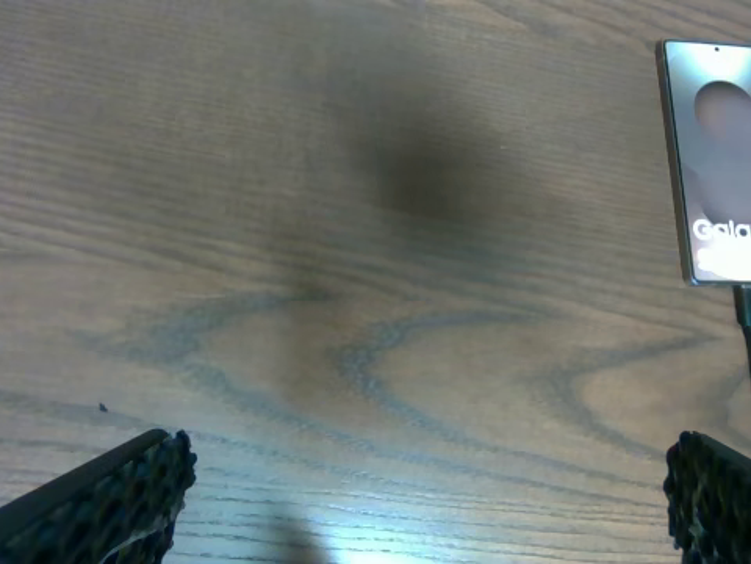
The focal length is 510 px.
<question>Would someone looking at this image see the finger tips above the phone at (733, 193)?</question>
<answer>No</answer>
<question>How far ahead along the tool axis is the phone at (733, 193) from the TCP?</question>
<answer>Around 23.0cm</answer>
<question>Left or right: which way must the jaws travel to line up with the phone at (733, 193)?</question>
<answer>Right</answer>
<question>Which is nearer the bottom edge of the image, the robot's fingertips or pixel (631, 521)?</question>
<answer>Pixel (631, 521)</answer>
